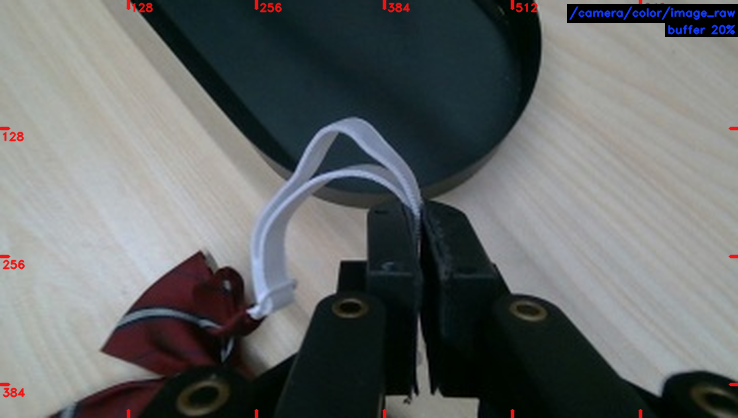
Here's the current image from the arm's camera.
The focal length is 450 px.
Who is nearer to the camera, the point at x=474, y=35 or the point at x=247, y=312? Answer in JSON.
{"result": "point at x=247, y=312"}
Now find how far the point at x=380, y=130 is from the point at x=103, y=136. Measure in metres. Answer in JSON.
{"result_m": 0.144}
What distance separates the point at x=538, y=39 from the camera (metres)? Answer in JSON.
{"result_m": 0.212}
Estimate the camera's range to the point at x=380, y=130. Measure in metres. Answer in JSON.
{"result_m": 0.226}
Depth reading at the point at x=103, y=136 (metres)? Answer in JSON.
{"result_m": 0.229}
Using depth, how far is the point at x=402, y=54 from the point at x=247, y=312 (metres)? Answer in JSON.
{"result_m": 0.152}
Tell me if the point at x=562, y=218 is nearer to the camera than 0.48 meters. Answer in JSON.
{"result": true}
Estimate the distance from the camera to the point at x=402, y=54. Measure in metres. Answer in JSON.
{"result_m": 0.236}
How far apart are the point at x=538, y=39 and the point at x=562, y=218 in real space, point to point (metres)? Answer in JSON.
{"result_m": 0.087}
